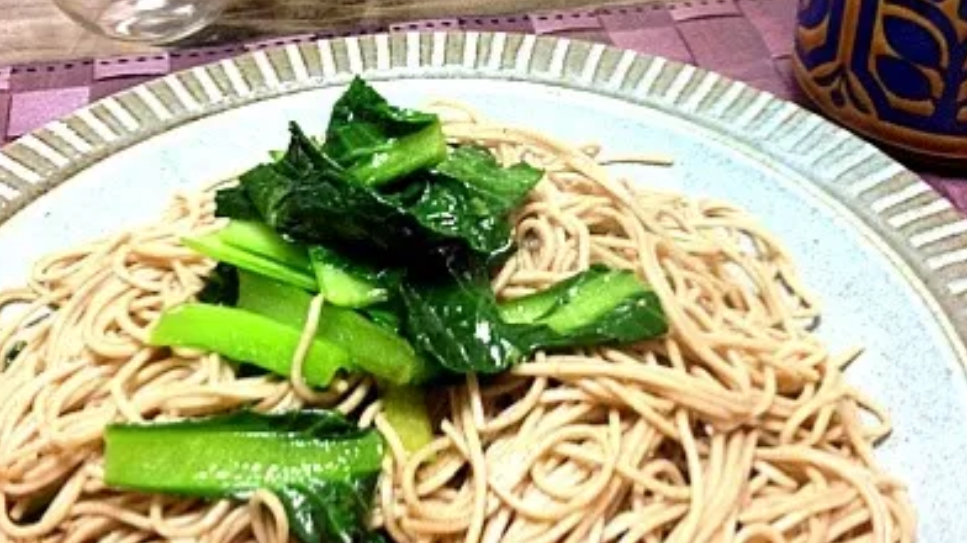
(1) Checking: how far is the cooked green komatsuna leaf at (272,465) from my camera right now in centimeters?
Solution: 55.4 centimetres
